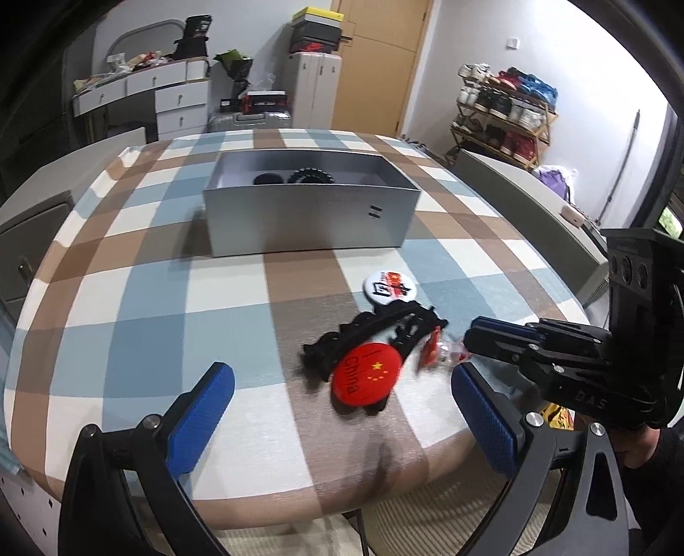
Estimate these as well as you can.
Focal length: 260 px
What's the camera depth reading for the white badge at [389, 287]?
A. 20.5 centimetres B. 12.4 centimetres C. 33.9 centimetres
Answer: A.
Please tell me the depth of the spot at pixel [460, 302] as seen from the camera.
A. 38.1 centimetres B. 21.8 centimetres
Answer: B.
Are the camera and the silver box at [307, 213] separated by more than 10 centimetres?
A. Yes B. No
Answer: A.
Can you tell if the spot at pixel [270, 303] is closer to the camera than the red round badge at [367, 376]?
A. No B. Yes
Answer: A.
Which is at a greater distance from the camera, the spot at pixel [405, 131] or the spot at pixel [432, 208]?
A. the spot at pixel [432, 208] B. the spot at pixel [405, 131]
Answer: B.
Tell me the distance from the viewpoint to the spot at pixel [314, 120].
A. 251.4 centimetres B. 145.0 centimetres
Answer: B.
